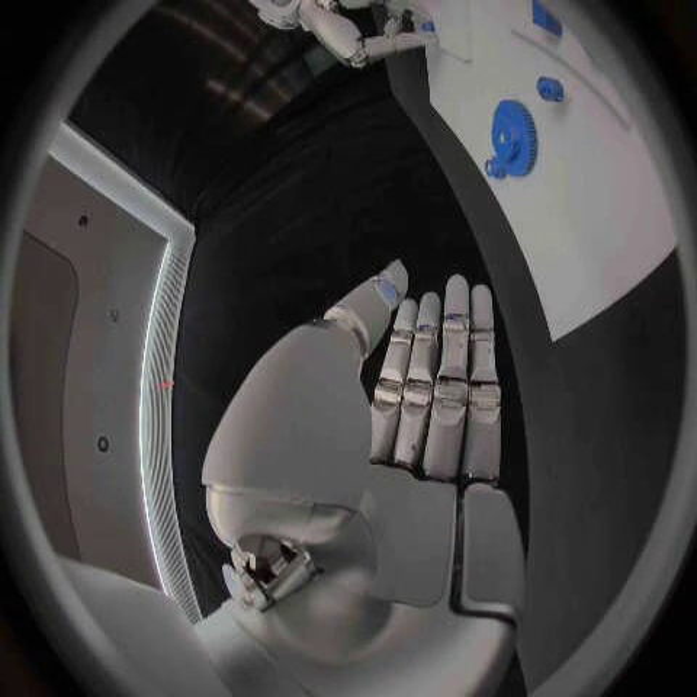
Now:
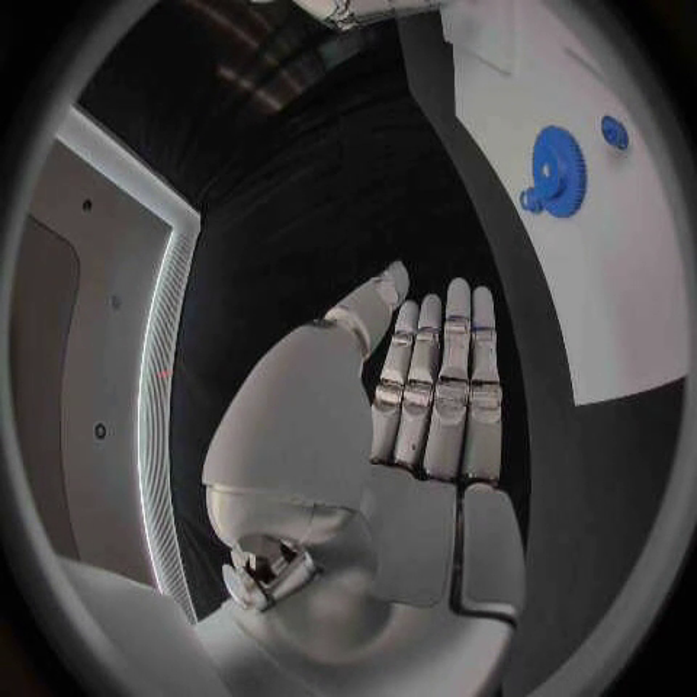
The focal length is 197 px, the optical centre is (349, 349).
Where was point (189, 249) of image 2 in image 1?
[185, 260]
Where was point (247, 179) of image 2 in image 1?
[240, 188]
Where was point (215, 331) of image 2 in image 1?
[214, 337]
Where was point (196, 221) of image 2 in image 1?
[191, 232]
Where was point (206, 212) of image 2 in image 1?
[200, 223]
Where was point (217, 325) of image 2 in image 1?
[215, 331]
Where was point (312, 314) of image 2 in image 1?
[311, 314]
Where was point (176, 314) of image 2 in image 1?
[174, 324]
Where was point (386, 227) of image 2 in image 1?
[376, 223]
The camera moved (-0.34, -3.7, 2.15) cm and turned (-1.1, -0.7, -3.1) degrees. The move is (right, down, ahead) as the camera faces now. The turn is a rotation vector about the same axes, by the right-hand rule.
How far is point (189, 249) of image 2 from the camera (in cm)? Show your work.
Same point in image 1: (185, 260)
Lens distortion: too large to triangulate
Depth ≈ 126.9 cm
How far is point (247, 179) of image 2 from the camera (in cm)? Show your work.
Same point in image 1: (240, 188)
Lens distortion: too large to triangulate
Depth ≈ 116.3 cm
